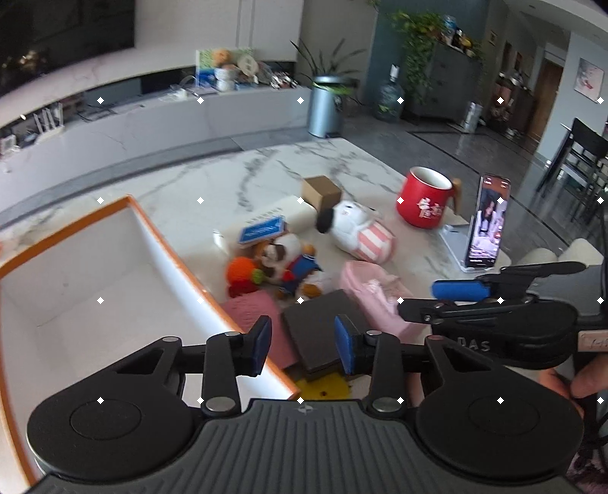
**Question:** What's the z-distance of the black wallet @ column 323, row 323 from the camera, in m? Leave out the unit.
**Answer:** 0.27

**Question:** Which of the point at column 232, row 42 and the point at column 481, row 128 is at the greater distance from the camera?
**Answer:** point at column 481, row 128

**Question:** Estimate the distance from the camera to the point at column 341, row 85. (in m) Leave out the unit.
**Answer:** 1.66

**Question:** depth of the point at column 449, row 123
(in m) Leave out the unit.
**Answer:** 2.94

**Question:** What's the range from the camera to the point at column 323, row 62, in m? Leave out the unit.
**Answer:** 1.82

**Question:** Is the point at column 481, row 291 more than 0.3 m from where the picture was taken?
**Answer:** Nope

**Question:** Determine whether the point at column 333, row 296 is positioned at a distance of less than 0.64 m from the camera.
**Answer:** Yep

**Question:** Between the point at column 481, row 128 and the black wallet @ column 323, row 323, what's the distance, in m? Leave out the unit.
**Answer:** 4.54

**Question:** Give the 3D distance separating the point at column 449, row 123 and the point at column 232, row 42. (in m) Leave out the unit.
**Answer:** 2.74

